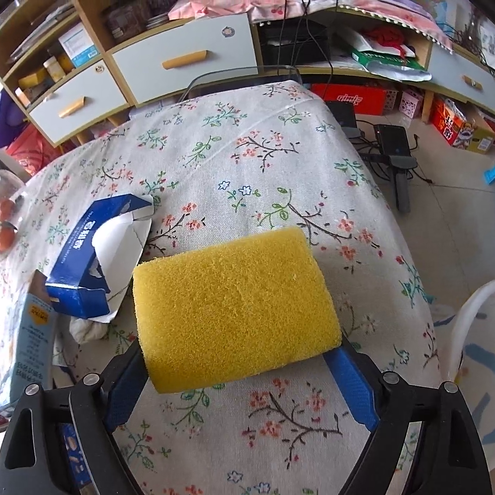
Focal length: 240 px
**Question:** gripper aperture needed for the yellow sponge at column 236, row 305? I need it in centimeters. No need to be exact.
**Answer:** About 6 cm, judging by the image.

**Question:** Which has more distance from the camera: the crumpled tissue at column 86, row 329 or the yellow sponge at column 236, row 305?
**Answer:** The crumpled tissue, it's more distant.

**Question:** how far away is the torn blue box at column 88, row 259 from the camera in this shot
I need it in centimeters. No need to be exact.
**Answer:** I'd estimate 13 cm.

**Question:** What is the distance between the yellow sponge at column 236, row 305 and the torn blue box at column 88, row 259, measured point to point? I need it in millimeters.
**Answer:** Somewhere around 111 mm.

